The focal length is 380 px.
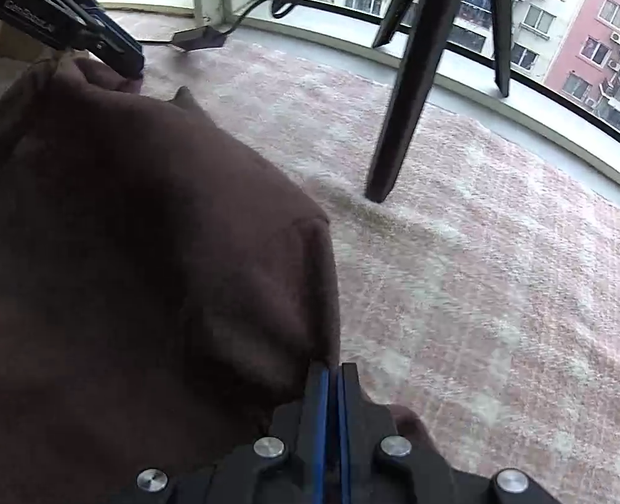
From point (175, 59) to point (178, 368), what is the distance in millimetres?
275

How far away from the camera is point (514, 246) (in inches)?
7.92

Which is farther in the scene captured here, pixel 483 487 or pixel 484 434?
pixel 484 434

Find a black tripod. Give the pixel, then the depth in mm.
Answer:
(412, 67), 149 mm

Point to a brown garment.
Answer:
(98,258)

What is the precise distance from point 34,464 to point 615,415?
11.09 inches

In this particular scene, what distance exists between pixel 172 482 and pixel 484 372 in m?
0.15

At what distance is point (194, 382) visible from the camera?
5.34 inches

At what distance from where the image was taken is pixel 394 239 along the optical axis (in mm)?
199

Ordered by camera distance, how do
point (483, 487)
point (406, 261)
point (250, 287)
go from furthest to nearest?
1. point (406, 261)
2. point (250, 287)
3. point (483, 487)

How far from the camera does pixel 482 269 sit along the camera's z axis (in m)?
0.19

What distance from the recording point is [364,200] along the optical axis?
0.693ft

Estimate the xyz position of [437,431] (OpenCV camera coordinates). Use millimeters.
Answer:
(55, 78, 145)

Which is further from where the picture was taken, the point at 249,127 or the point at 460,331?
the point at 249,127

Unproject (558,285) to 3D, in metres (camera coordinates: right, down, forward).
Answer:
(0.145, 0.018, 0.187)

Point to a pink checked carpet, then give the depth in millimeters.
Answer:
[547, 332], 171 millimeters

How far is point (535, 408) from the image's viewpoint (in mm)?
149

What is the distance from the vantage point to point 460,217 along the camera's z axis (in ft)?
0.69

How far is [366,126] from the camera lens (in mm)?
248

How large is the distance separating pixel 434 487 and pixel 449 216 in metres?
0.17
